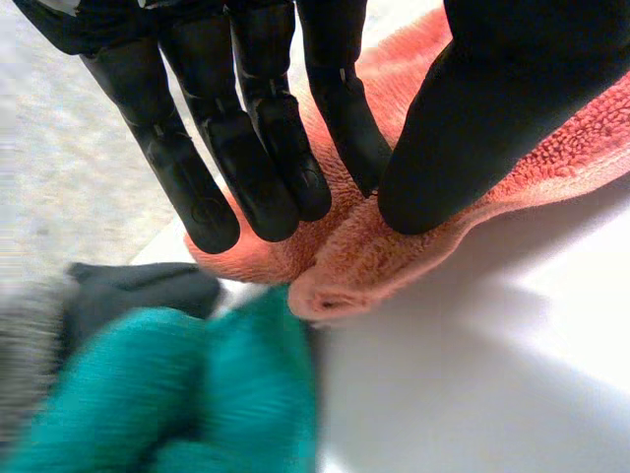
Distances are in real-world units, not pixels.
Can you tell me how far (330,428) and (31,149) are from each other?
1.628 ft

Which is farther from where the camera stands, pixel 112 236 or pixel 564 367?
pixel 112 236

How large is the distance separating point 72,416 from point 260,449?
0.184ft

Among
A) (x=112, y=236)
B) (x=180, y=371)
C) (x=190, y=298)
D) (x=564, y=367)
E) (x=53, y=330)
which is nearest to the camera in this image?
(x=564, y=367)

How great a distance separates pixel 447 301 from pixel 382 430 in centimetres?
5.0

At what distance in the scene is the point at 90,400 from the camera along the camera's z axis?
0.107 meters

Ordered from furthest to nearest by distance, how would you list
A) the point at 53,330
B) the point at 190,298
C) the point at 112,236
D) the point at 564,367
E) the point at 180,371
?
the point at 112,236 > the point at 190,298 > the point at 53,330 > the point at 180,371 > the point at 564,367

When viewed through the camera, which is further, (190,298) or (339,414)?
(190,298)

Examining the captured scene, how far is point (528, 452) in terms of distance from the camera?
0.314 ft

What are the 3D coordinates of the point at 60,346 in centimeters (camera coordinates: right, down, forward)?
(-10.5, 4.4, 15.7)

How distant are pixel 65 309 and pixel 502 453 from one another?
181 mm

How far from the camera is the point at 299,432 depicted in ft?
0.422

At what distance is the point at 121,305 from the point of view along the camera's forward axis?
18.9cm

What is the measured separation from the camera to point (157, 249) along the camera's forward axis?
47.8cm

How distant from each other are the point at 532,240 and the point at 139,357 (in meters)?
0.138

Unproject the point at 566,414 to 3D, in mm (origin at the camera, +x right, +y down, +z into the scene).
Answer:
(64, 44, 97)

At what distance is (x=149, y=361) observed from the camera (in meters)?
0.120

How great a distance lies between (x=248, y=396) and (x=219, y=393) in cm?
1.1

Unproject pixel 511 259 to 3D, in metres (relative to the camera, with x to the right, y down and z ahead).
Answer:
(0.070, 0.007, 0.137)

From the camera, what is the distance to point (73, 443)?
0.327 ft

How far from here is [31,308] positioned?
157mm

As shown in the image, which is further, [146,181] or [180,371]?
[146,181]

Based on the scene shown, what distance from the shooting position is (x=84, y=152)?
1.569 ft
